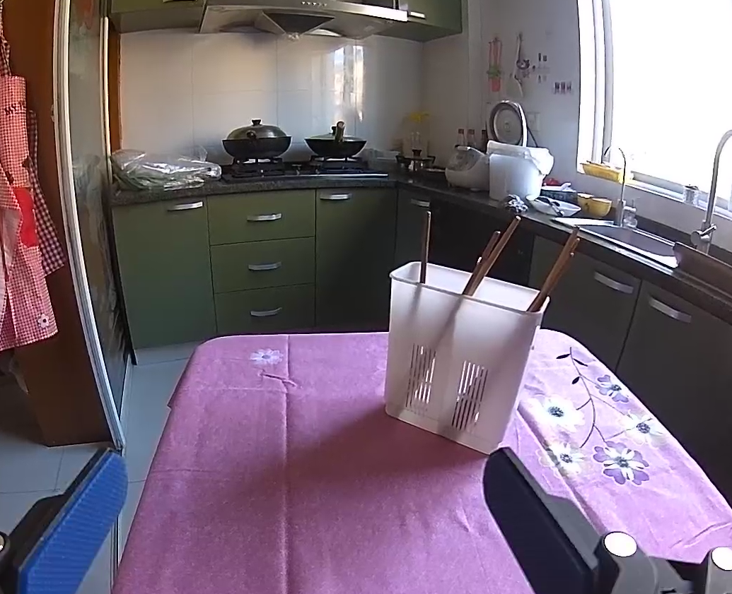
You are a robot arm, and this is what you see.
I'm trying to tell which is farther from the camera, the spot at (132, 357) or the spot at (48, 419).
=> The spot at (132, 357) lies farther out.
how far is it the purple flowered tablecloth near (309, 504) to the white plastic utensil holder near (458, 357)
Roughly is fine.
=> ~19 cm
Which of the purple flowered tablecloth near (309, 504) or the spot at (366, 102) is the shorter distance from the camera?
=> The purple flowered tablecloth near (309, 504), by the look of it.
I need to know if the spot at (299, 224) is closer than 100 cm to the camera.
=> No
Estimate, in the real 3D scene, the distance from the spot at (299, 224) to the spot at (366, 102). Roughly is fine.
=> Somewhere around 99 cm.
How far from the camera would you say the white plastic utensil holder near (458, 357) is? Roughly is fine.
=> Maybe 39 cm.
Compute the depth of the spot at (310, 465) in camera coordinates. Roughly is fine.
=> Roughly 38 cm.
